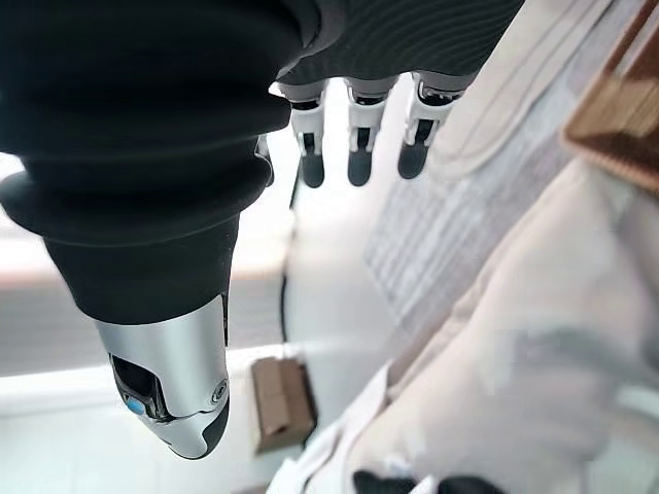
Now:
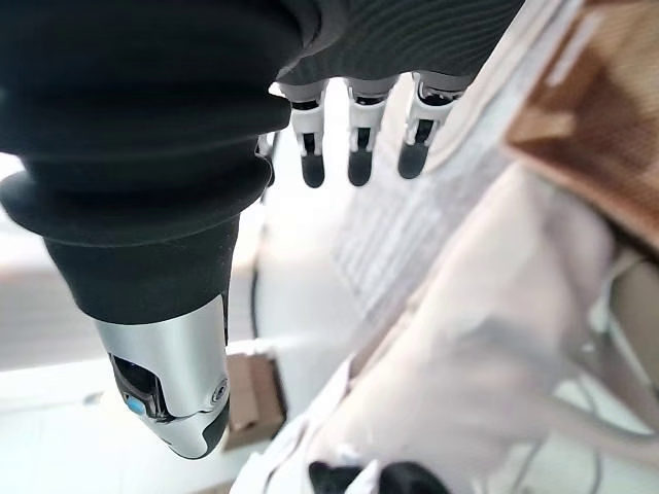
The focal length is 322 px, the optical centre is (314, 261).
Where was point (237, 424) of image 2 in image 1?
[268, 428]
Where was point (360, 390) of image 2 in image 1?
[406, 398]
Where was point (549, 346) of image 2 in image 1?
[628, 353]
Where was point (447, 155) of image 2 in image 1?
[490, 154]
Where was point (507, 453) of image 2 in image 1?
[582, 469]
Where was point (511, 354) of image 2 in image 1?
[585, 363]
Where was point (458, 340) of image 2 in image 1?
[523, 347]
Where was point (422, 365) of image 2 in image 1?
[481, 374]
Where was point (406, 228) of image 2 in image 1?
[445, 231]
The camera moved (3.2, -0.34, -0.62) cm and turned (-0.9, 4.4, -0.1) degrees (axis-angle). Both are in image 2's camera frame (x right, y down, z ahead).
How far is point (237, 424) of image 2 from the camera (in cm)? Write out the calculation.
In image 1: (268, 428)
Lens distortion: small
Corrected for the turn = (268, 428) rotated by (0.9, -4.4, 0.1) degrees = (243, 424)
Disparity in x = 243 − 237 = 6 px, too small to triangulate
Depth ≈ 180.2 cm
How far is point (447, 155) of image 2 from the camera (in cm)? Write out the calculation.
In image 1: (490, 154)
Lens distortion: small
Corrected for the turn = (490, 154) rotated by (0.9, -4.4, 0.1) degrees = (460, 153)
Disparity in x = 460 − 447 = 13 px
Pixels from centre = 460 − 314 = 146 px
Depth = (focal length × move right − pixels from centre × move ahead) ÷ disparity = (322 × 3.2 − 146 × (-0.62)) ÷ 13 = (1030.4 − (-90.52)) ÷ 13 = 1120.92 ÷ 13 = 86.2 cm
